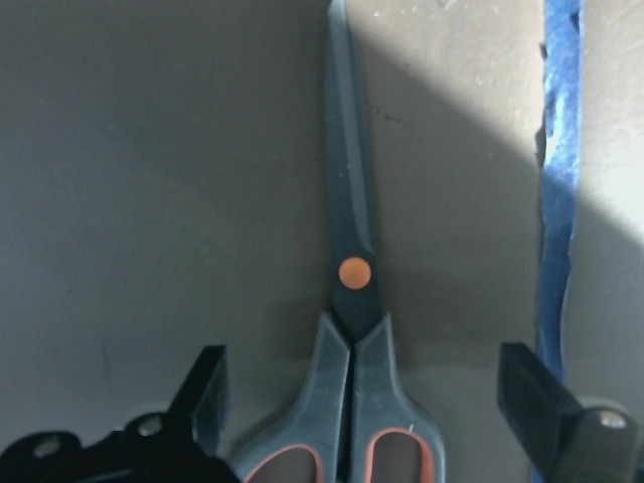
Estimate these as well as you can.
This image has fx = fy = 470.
The picture puts the point at (149, 180) at a depth of 148mm.
The actual distance between the point at (605, 465) and the point at (157, 173) is close to 136mm.
A straight line from the point at (38, 263) to the point at (619, 468) would be 169mm long.
